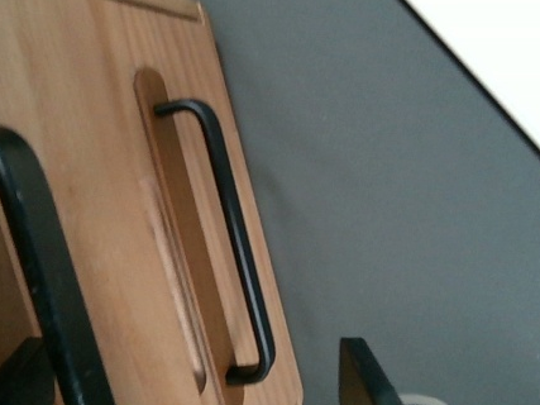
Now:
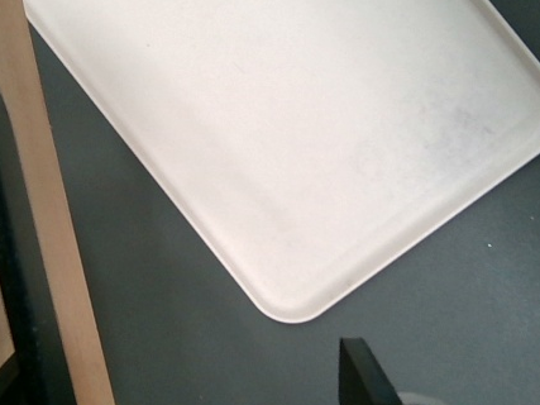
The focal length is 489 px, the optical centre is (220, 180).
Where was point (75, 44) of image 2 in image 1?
out of view
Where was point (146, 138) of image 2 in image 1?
[480, 53]
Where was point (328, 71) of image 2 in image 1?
out of view
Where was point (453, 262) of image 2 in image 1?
out of view
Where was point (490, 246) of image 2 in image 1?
out of view
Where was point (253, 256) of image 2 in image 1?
out of view
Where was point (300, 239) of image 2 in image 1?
out of view
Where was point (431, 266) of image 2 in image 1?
out of view
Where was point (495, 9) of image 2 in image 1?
out of view
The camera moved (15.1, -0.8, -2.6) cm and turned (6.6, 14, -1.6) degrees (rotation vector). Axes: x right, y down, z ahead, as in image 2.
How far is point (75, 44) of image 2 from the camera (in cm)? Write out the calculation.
Match in image 1: out of view, so can't triangulate
Estimated depth ~ 39.1 cm
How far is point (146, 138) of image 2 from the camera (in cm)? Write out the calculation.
Match in image 1: (480, 53)
Lens distortion: small
With the camera's turn undone = (480, 53) rotated by (-6.6, -14, 1.6) degrees = (340, 125)
Parallax in x = 340 - 146 = 194 px
Pixels from centre = 340 - 220 = 120 px
Depth = (focal length * move right - pixels from centre * move ahead) / parallax = (489 * 15.1 - 120 * (-2.6)) / 194 = (7383.9 - (-312)) / 194 = 7695.9 / 194 = 39.7 cm
